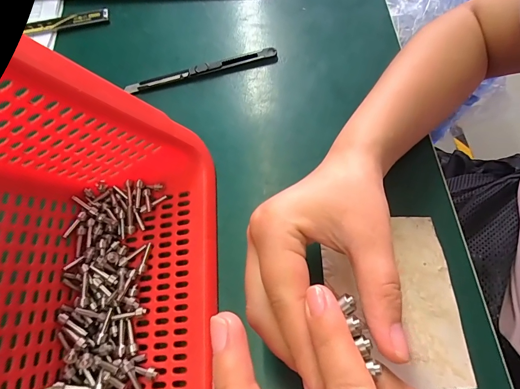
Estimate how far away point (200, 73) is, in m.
0.31
